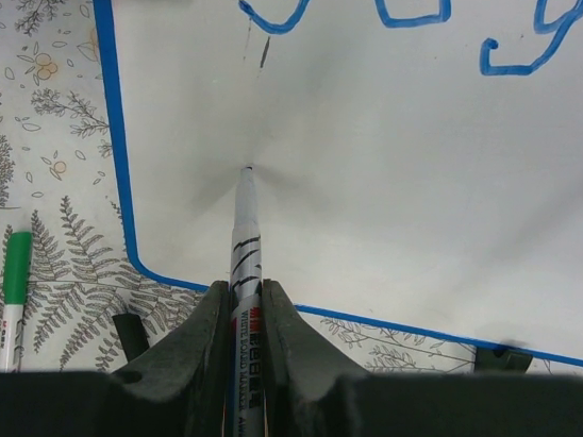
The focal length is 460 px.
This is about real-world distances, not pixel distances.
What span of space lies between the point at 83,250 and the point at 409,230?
185 millimetres

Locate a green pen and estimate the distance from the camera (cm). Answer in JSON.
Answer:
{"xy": [13, 295], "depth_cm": 24.5}

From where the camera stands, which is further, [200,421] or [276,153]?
[276,153]

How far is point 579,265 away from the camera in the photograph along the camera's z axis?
20.5 centimetres

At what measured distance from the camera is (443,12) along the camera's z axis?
133 millimetres

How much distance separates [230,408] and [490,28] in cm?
12.4

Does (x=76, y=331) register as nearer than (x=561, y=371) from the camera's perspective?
Yes

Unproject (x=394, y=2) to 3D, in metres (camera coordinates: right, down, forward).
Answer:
(0.028, -0.060, 0.132)

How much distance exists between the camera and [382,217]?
19.6 centimetres

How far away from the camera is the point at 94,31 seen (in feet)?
0.946

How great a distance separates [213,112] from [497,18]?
9.1cm

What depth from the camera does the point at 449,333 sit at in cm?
25.9

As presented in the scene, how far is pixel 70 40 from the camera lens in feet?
0.936

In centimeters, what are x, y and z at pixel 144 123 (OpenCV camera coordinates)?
(-5.6, -3.6, 17.0)

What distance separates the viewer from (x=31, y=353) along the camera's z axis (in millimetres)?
248

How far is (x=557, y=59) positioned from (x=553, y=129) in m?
0.026

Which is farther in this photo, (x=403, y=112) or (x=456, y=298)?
(x=456, y=298)

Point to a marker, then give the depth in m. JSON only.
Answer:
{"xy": [245, 224], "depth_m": 0.153}

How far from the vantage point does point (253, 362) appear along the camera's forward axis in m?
0.114
